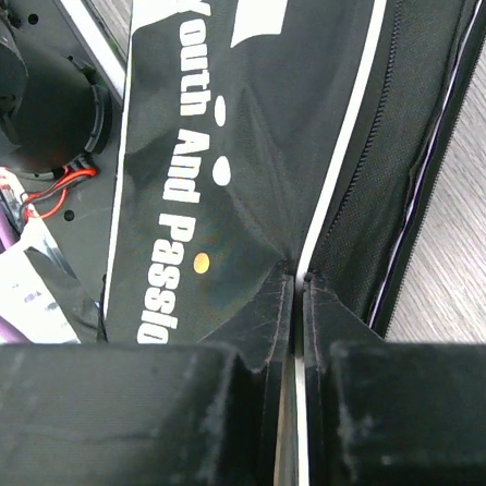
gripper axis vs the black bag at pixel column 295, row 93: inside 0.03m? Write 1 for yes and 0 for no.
0

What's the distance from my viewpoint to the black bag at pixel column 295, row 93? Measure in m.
Approximately 0.150m.

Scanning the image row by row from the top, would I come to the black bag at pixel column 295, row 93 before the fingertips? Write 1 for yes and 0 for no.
1.

